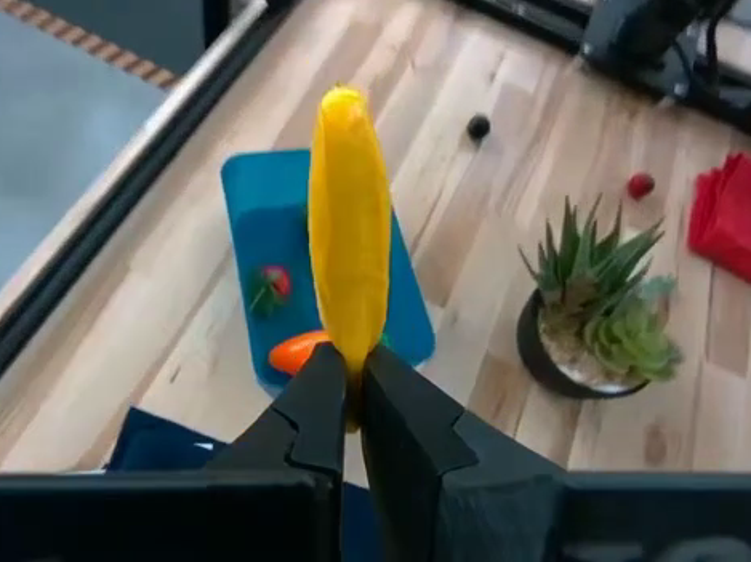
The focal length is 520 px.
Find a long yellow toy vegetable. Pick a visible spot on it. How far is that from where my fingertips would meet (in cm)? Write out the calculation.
Where the fingertips would meet: at (360, 370), depth ≈ 11.0 cm
Long yellow toy vegetable: at (349, 192), depth ≈ 9.4 cm
Ahead = object depth - fingertip depth = 9.4 - 11.0 = -1.6 cm
Right of the fingertips ≈ -0.3 cm
Down from the fingertips ≈ -3.5 cm
Straight-line distance = sqrt(ahead^2 + right^2 + down^2) = sqrt((-1.6)^2 + (-0.3)^2 + (-3.5)^2) = 3.9 cm
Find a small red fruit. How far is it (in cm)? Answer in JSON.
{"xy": [641, 181], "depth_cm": 51.2}
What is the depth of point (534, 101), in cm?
56.2
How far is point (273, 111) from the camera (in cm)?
50.9
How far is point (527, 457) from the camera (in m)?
0.062
